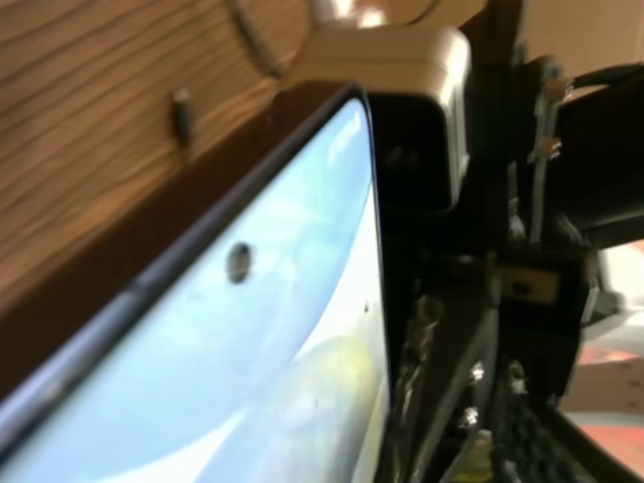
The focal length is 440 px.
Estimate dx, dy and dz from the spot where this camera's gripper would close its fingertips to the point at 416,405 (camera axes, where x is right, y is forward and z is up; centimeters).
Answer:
(1.5, 1.0, -0.6)

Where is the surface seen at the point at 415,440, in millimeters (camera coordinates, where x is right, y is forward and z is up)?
(22, 100, -47)

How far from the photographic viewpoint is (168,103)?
10.30 inches

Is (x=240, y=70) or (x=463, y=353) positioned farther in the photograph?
(x=240, y=70)

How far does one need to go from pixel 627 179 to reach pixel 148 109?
9.18 inches

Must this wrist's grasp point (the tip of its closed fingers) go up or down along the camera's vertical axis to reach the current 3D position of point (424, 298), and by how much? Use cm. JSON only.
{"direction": "up", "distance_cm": 1.8}

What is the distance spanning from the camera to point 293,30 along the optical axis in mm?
410

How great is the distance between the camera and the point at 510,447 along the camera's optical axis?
6.4 centimetres

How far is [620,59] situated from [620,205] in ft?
2.478

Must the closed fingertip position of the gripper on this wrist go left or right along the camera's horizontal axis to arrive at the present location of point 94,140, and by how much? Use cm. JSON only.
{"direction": "left", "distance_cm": 11.5}

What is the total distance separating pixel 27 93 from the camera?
18.7 cm

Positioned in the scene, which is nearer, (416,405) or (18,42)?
(416,405)

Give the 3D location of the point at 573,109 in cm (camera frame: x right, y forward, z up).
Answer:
(9.9, 16.3, 5.2)

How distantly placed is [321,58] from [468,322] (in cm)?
7.8

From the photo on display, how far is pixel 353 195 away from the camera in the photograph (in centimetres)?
7.7

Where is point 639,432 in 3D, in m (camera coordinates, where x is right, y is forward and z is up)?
(0.263, 0.336, -0.159)

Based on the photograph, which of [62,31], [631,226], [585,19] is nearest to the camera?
[631,226]

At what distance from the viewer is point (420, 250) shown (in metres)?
0.140

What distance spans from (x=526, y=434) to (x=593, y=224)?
0.135m

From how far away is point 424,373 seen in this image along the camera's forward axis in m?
0.109

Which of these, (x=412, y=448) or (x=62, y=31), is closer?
(x=412, y=448)

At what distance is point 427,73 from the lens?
3.65 inches

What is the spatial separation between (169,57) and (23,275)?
14.6 cm

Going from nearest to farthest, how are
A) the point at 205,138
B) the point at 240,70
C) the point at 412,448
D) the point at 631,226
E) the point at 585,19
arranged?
the point at 412,448 < the point at 631,226 < the point at 205,138 < the point at 240,70 < the point at 585,19

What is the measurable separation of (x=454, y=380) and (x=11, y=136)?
0.617 feet

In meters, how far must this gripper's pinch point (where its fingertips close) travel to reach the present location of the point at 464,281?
0.054

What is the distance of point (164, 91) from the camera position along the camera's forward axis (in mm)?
258
